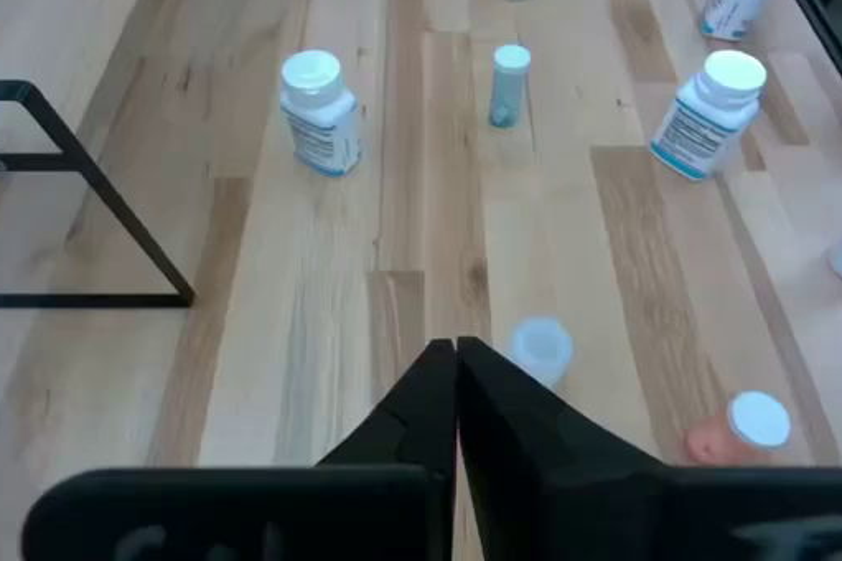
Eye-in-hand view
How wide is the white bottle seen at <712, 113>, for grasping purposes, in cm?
Just about 5.0 centimetres.

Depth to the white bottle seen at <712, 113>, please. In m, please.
I'd say 0.355 metres.

